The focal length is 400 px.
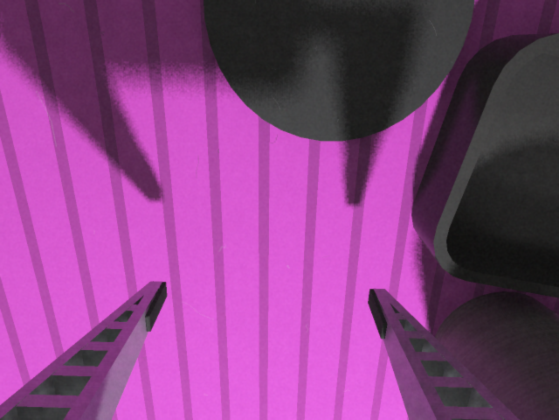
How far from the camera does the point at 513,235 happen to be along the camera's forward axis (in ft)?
0.553

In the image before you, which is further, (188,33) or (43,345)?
(43,345)

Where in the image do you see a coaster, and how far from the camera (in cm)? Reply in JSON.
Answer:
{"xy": [335, 59], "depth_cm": 14.0}

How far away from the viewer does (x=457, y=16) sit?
5.32 inches

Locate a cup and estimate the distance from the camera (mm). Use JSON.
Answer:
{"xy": [509, 350], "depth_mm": 148}

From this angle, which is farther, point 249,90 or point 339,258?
point 339,258

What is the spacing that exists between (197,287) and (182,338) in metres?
0.030

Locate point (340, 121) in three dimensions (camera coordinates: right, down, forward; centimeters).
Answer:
(2.3, -3.3, 14.8)

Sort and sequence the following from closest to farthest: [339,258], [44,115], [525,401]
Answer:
[525,401]
[44,115]
[339,258]

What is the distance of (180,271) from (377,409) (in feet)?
0.421

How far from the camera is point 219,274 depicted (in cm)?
17.7

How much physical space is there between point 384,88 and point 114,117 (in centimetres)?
10.1

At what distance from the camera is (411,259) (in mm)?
176

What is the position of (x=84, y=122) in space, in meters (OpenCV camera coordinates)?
(-0.074, -0.033, 0.151)

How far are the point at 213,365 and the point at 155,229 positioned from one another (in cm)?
7.7

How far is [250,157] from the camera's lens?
0.157 metres

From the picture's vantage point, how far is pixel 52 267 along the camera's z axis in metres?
0.175

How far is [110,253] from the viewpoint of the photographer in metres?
0.172

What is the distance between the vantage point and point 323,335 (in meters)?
0.191
